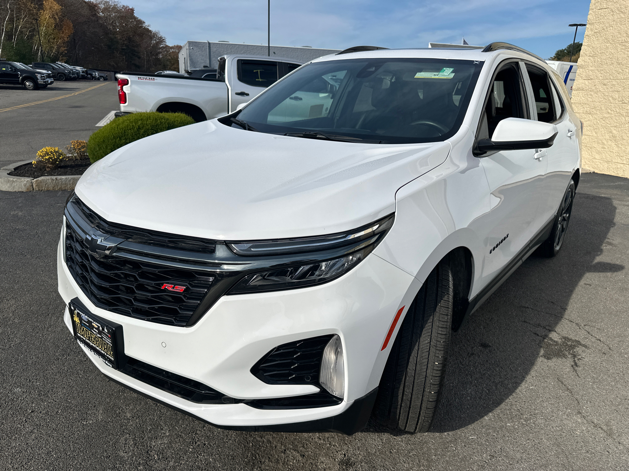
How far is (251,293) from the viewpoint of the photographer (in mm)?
1603

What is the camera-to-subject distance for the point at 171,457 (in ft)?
6.79

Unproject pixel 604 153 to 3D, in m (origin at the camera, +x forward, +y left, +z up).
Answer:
(10.59, -6.54, 1.85)

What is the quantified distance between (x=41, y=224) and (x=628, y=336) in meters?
5.39

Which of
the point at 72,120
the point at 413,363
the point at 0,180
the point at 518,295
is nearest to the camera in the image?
the point at 413,363

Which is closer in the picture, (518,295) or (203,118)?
(518,295)

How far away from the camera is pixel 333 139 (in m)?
2.56

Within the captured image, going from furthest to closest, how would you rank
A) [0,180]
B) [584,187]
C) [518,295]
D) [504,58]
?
[584,187]
[0,180]
[518,295]
[504,58]

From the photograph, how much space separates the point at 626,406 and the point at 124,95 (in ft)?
27.4

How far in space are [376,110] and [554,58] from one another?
263ft

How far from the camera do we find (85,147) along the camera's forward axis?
25.1 ft

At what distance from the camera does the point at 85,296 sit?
196cm

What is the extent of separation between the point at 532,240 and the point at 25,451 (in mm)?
3316

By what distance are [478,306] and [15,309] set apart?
3.06 m

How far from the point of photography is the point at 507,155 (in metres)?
2.69

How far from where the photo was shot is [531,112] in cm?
333

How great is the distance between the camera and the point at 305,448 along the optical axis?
85.0 inches

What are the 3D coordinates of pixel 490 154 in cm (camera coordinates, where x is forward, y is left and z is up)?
(251, -94, 43)

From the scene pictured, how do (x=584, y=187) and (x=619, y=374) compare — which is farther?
(x=584, y=187)

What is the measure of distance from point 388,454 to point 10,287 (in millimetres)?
3060

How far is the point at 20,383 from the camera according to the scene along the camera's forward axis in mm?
2502

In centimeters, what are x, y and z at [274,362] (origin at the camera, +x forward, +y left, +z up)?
(167, 14, -45)

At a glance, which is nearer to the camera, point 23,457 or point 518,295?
point 23,457
